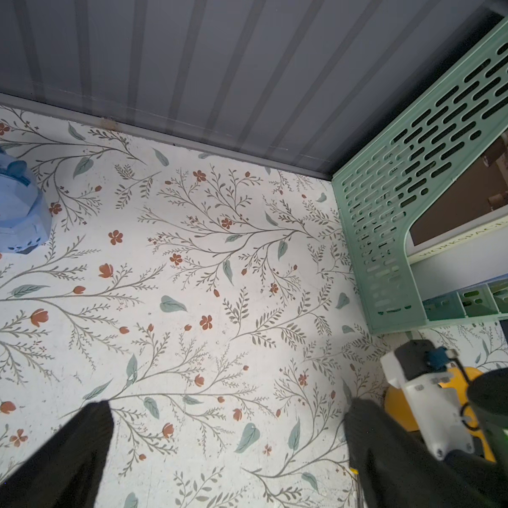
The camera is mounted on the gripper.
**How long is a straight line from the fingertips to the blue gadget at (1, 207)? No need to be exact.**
9 inches

